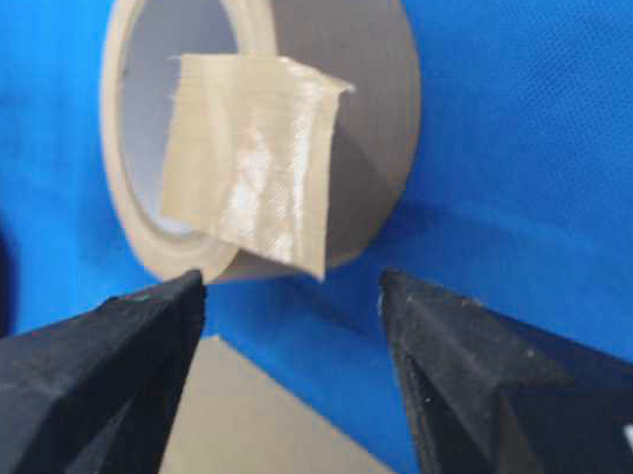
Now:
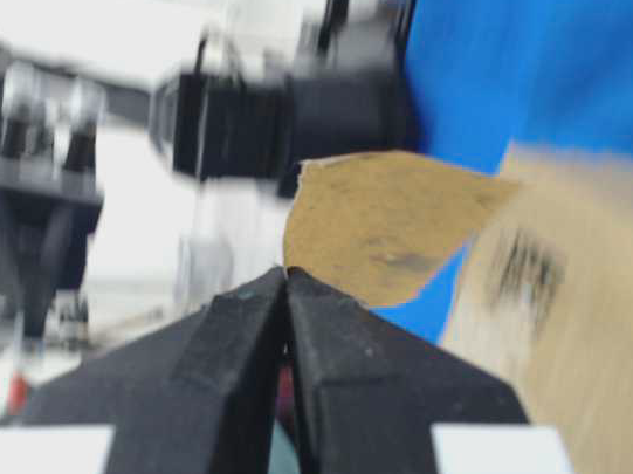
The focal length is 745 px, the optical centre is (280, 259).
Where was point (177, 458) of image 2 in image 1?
on the gripper
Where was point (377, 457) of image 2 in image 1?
on the gripper
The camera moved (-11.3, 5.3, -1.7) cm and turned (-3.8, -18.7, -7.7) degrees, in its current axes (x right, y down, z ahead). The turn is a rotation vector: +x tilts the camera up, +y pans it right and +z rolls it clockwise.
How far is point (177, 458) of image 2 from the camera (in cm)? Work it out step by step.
Same point in image 1: it moves with the camera, so can't triangulate
Estimated depth ≈ 6.3 cm
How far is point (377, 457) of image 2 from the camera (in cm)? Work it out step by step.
Same point in image 1: it moves with the camera, so can't triangulate
Estimated depth ≈ 6.5 cm
